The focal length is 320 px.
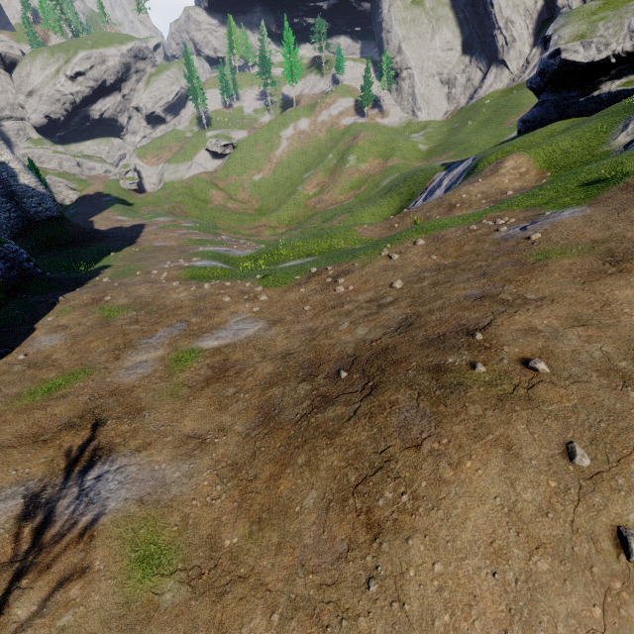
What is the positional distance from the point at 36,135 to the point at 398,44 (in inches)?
3449

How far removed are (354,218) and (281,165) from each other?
3555 centimetres

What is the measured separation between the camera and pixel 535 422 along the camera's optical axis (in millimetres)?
3787

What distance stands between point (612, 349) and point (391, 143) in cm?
6618

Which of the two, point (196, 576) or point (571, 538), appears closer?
point (571, 538)

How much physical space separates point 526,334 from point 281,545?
191 inches

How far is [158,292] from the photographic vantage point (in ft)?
43.0

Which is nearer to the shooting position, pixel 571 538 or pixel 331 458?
pixel 571 538

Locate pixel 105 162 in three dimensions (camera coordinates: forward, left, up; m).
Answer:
(78.50, 52.37, 38.15)

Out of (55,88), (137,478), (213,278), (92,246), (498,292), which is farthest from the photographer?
(55,88)

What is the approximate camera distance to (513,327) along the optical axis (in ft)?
17.7

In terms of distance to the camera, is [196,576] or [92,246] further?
[92,246]

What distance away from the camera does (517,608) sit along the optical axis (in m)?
3.04

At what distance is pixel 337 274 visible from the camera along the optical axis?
11359 millimetres

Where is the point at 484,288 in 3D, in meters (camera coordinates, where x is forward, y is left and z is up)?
(7.04, -3.73, 0.63)

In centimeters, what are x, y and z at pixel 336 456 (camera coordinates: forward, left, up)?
(471, -29, -207)

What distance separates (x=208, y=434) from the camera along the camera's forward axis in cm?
626

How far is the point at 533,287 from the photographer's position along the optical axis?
6438mm

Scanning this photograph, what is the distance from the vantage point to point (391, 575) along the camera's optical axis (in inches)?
139

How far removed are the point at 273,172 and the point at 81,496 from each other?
231ft

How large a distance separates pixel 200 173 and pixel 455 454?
74.0 m

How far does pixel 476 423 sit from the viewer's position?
402 centimetres

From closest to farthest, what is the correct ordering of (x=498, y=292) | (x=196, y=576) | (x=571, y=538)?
1. (x=571, y=538)
2. (x=196, y=576)
3. (x=498, y=292)
